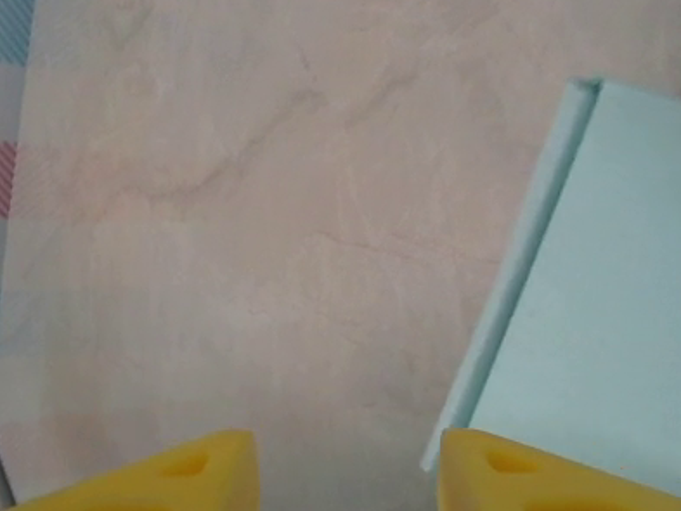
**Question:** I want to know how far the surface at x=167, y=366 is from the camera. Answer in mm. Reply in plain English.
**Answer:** Looks like 392 millimeters.

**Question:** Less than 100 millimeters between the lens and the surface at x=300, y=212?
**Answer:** no

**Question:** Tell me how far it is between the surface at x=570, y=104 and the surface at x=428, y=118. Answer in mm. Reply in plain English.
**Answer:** Best guess: 95 millimeters.

